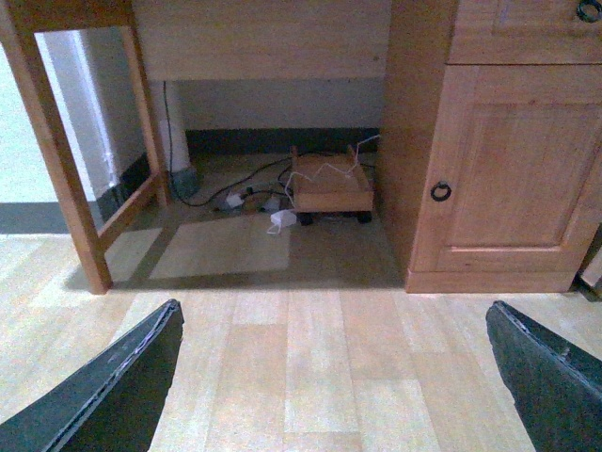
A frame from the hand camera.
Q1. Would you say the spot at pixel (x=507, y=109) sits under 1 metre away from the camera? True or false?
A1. True.

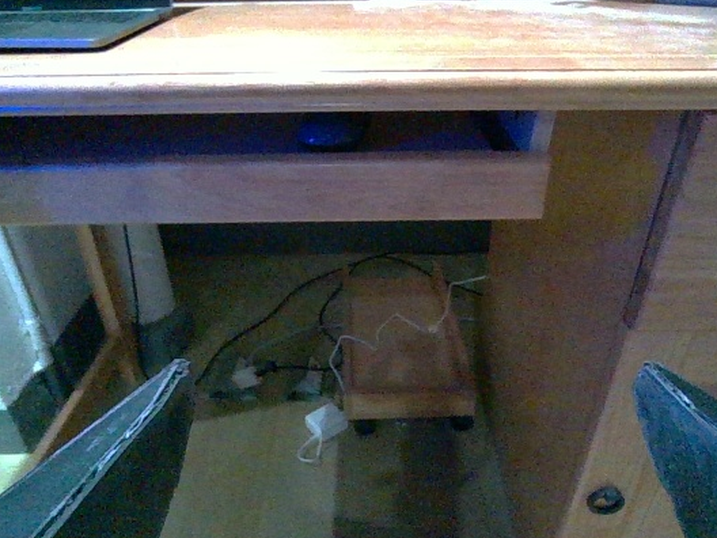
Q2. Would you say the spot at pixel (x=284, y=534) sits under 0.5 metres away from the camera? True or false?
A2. False.

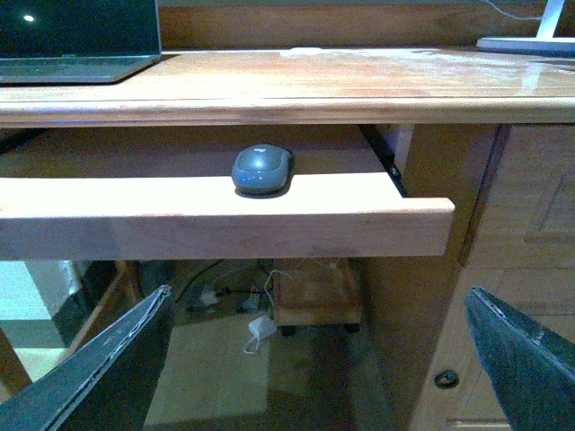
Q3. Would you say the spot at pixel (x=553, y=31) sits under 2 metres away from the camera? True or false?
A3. True.

